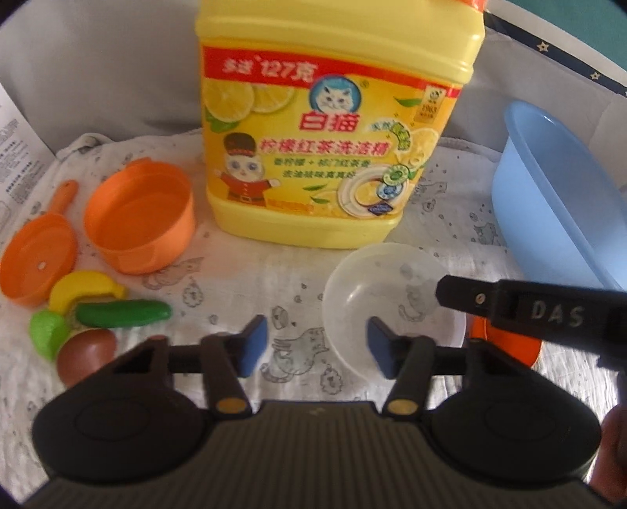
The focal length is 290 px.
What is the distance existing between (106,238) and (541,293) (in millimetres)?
269

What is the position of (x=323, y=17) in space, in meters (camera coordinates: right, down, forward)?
(0.003, -0.102, 0.096)

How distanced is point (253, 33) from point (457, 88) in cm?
10.7

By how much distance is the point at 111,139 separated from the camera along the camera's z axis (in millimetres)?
289

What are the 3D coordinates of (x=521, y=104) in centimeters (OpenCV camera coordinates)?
(24.2, -17.3, 24.7)

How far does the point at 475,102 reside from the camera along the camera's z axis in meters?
0.28

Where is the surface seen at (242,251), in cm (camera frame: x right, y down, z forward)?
(-5.5, 0.0, 21.5)

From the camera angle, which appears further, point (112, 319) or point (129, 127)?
point (129, 127)

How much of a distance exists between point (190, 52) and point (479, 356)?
0.34 m

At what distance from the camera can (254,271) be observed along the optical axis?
0.679 feet

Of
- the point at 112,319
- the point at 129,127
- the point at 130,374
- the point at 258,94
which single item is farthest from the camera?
the point at 129,127

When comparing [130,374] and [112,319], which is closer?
[130,374]

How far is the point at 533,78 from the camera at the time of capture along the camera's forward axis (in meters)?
0.23

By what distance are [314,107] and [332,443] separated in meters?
0.14

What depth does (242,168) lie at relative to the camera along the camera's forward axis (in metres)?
0.17

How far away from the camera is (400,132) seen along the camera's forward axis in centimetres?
14.7

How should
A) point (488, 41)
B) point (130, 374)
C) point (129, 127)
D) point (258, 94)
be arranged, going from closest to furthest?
1. point (130, 374)
2. point (258, 94)
3. point (488, 41)
4. point (129, 127)

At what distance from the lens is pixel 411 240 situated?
246 mm

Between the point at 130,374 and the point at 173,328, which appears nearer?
the point at 130,374

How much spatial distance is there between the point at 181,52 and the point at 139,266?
22.6 centimetres

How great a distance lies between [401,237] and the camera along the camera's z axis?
0.25m

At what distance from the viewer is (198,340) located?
0.562 feet

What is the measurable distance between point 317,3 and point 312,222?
0.14m
